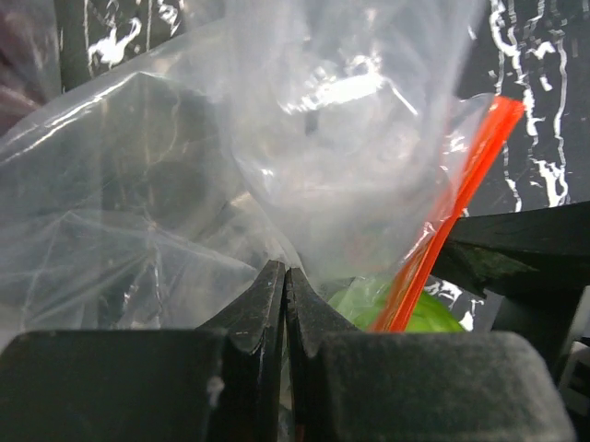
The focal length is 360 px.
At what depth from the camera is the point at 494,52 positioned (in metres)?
0.21

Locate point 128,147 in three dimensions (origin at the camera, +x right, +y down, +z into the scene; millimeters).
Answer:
(-62, -29, 138)

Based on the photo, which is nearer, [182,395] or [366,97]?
[182,395]

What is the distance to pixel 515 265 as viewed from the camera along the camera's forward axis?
0.12m

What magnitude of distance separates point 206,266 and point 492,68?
195 mm

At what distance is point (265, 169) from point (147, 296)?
0.234 feet

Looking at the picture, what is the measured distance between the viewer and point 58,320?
133 mm

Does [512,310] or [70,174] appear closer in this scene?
[70,174]

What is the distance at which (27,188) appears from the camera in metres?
0.13

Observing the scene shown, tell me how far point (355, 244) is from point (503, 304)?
2.80 inches

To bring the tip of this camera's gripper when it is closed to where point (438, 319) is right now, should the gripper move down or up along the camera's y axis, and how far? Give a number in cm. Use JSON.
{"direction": "down", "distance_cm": 2.1}

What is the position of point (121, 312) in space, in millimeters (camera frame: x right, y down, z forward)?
(-65, 35, 140)

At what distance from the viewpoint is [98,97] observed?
0.13m

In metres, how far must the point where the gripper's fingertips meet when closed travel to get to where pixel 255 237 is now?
0.02

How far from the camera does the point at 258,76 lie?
0.15 m

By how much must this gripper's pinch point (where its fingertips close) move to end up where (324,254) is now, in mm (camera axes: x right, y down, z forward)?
(18, -5, 14)

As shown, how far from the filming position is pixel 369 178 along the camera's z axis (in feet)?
0.57

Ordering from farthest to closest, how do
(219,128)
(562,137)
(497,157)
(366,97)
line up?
(562,137) → (497,157) → (366,97) → (219,128)

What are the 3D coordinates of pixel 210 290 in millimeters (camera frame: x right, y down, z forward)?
(-32, 28, 150)

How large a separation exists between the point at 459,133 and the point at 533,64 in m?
0.09

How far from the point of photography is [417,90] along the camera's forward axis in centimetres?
18.4

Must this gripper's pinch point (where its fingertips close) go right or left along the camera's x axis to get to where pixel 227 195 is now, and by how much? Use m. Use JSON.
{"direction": "left", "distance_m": 0.024}

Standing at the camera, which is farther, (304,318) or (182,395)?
(304,318)

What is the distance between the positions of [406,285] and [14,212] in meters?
0.14

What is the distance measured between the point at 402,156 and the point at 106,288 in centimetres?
14.5

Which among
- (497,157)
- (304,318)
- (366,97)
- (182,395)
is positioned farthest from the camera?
(497,157)

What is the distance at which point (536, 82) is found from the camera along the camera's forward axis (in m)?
0.22
